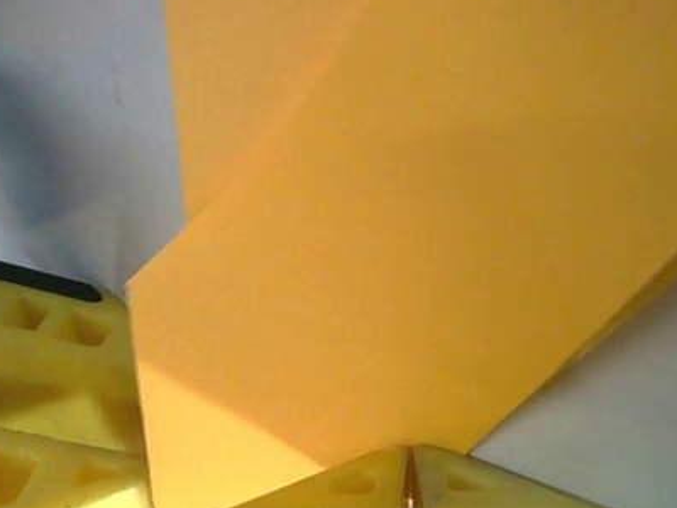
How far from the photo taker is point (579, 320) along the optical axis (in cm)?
6.1

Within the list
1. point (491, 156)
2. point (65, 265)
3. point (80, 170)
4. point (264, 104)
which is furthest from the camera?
point (65, 265)

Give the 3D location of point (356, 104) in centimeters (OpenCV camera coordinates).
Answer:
(0.2, -1.6, 7.0)

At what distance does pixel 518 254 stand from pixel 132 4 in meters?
0.068

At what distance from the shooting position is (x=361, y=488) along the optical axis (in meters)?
0.081

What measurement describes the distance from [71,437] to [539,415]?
0.108 metres

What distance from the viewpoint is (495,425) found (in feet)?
0.254

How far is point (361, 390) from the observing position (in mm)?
89

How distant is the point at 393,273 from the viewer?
0.250 ft

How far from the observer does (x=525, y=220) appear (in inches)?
2.39

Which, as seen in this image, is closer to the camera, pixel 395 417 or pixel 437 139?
pixel 437 139

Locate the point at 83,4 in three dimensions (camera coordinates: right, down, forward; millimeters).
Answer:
(-40, -39, 108)

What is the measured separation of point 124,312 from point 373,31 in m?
0.108

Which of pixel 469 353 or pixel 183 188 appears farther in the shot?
pixel 183 188

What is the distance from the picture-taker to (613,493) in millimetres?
68

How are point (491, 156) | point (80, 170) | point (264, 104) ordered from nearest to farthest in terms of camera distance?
1. point (491, 156)
2. point (264, 104)
3. point (80, 170)

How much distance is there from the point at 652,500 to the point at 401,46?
5.2 cm

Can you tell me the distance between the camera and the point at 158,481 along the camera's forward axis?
0.113 meters

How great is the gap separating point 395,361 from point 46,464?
6.6 cm

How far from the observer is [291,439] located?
98 mm

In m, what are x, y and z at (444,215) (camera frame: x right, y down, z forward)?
(0.011, -0.004, 0.067)

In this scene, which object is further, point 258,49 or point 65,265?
point 65,265
